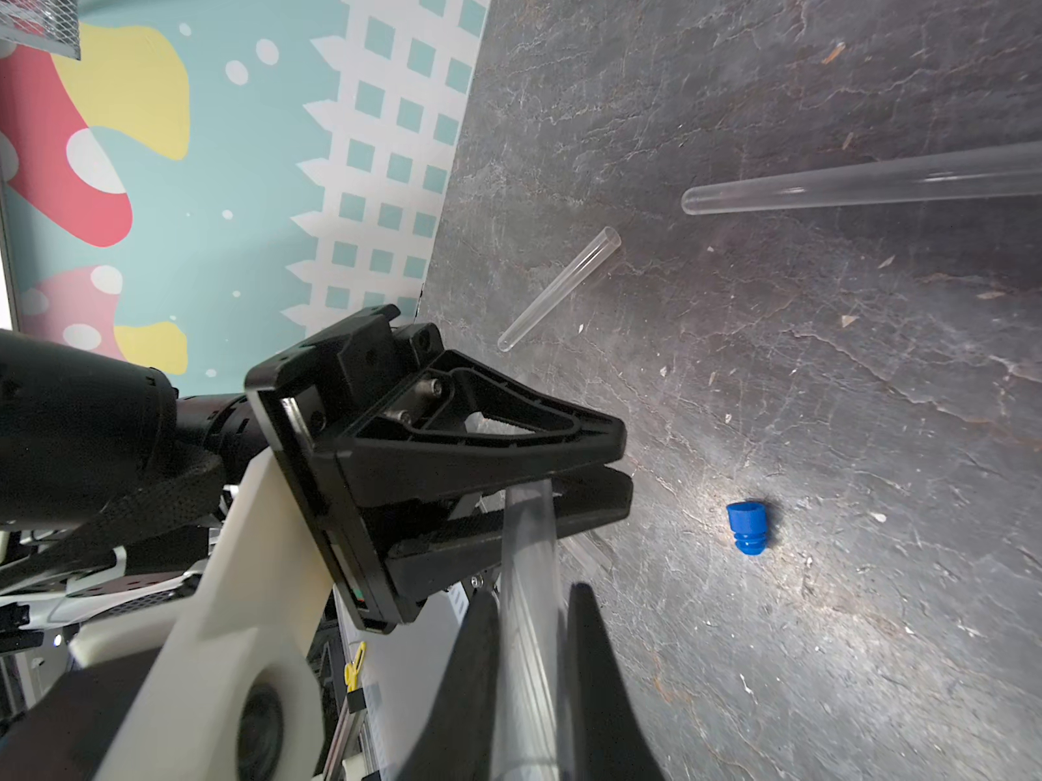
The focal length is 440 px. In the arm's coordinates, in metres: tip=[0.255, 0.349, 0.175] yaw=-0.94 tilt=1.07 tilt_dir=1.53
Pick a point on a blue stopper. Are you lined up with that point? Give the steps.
Blue stopper: at (749, 527)
Where the gripper would land, going straight down: (836, 535)
Gap right in the image ≈ -0.031 m
Gap up in the image ≈ -0.001 m
Image right, in the arm's axes = (cos(yaw), sin(yaw)) = (cos(-0.94), sin(-0.94)) = (0.590, -0.808)
Image up, in the arm's axes = (-sin(yaw), cos(yaw)) = (0.808, 0.590)
Move = gap right * image right + gap up * image up = -0.031 * (0.590, -0.808) + (-0.001) * (0.808, 0.590) = (-0.019, 0.024) m
Goal = tip + move = (0.255, 0.349) + (-0.019, 0.024) = (0.236, 0.373) m
Length of the move = sqrt((-0.019)^2 + 0.024^2) = 0.031 m
Lined up (within 0.02 m)? 0.031 >= 0.02, so no
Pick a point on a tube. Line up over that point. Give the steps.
Tube: at (606, 242)
Where the gripper would land, going straight down: (836, 535)
Gap right in the image ≈ -0.122 m
Gap up in the image ≈ 0.161 m
Image right, in the arm's axes = (cos(yaw), sin(yaw)) = (cos(-0.94), sin(-0.94)) = (0.590, -0.808)
Image up, in the arm's axes = (-sin(yaw), cos(yaw)) = (0.808, 0.590)
Move = gap right * image right + gap up * image up = -0.122 * (0.590, -0.808) + 0.161 * (0.808, 0.590) = (0.058, 0.194) m
Goal = tip + move = (0.255, 0.349) + (0.058, 0.194) = (0.313, 0.543) m
Length of the move = sqrt(0.058^2 + 0.194^2) = 0.202 m
Lined up before moving (within 0.02 m)? 0.202 >= 0.02, so no
